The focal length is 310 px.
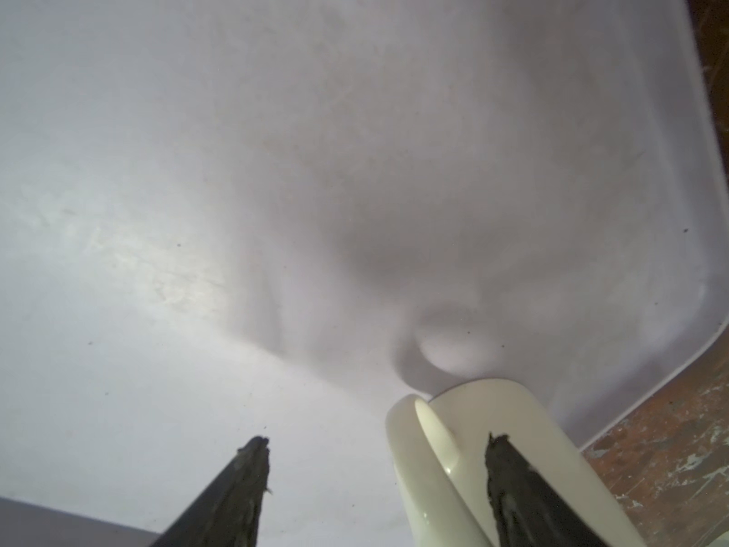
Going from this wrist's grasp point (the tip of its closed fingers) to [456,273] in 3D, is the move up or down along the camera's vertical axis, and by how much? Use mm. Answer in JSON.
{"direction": "up", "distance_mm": 51}

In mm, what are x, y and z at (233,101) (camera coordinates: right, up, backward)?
(-34, 42, -82)

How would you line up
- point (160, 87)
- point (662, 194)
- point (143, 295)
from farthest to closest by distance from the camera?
1. point (662, 194)
2. point (143, 295)
3. point (160, 87)

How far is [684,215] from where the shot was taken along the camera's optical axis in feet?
0.412

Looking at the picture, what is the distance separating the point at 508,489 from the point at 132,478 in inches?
5.61

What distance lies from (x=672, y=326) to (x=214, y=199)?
8.64 inches

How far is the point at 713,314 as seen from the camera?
147 millimetres

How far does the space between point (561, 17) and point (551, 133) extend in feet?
0.096

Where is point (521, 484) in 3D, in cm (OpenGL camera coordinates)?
(3.7, -4.7, -7.1)

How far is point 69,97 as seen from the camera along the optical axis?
7.5 centimetres

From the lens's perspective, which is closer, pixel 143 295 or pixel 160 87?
pixel 160 87

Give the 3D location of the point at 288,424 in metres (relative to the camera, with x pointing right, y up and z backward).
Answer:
(-0.032, -0.060, -0.132)

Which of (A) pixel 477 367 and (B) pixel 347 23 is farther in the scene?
(A) pixel 477 367

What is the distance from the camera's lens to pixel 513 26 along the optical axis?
0.087 metres

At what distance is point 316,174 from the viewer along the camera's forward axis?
3.67 inches

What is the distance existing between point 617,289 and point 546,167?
0.074 metres

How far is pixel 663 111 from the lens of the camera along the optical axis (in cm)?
10.2

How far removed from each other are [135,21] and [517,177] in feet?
0.370

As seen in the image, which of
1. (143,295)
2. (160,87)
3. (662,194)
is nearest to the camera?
(160,87)

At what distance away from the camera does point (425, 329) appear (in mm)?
125

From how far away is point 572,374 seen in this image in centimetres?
15.6

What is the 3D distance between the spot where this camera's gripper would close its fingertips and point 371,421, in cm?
4.9

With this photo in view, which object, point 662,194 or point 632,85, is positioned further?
point 662,194

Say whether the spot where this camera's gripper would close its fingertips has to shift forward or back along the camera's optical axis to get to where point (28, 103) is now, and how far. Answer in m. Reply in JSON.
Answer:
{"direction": "back", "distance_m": 0.020}

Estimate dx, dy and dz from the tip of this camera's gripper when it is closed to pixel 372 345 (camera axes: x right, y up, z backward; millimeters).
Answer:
(2, 24, -29)

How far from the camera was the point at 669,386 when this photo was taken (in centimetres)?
18.6

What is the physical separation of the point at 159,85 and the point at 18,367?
0.094 metres
